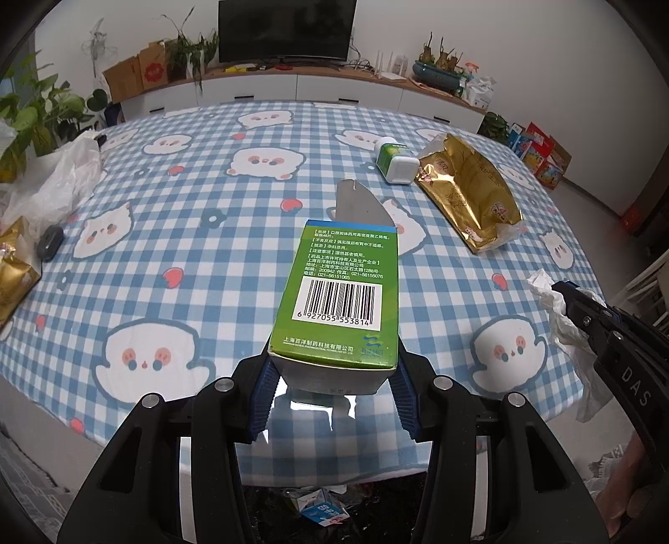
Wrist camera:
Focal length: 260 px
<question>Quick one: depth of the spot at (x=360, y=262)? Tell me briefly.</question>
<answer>Depth: 11.0 cm.</answer>
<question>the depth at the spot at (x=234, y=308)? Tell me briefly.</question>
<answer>The spot at (x=234, y=308) sits about 19.9 cm away.</answer>
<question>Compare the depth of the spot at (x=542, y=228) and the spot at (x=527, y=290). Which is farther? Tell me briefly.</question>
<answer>The spot at (x=542, y=228) is more distant.</answer>
